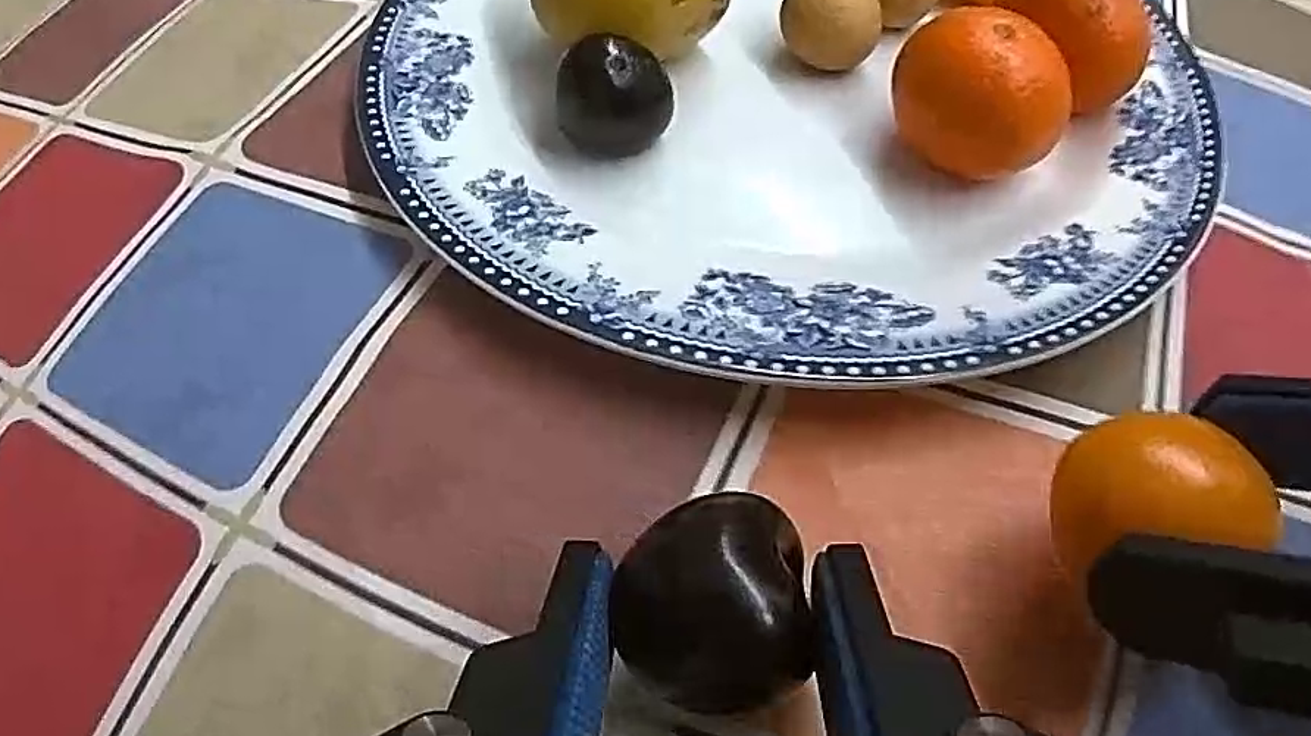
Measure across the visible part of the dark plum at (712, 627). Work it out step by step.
Real span ~ 2.9 cm
Edges: (694, 498), (725, 714)
Span in pixels = sqrt((725 - 694)**2 + (714 - 498)**2) = 218 px
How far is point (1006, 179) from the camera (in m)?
0.196
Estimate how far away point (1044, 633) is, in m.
0.138
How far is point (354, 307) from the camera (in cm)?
17.4
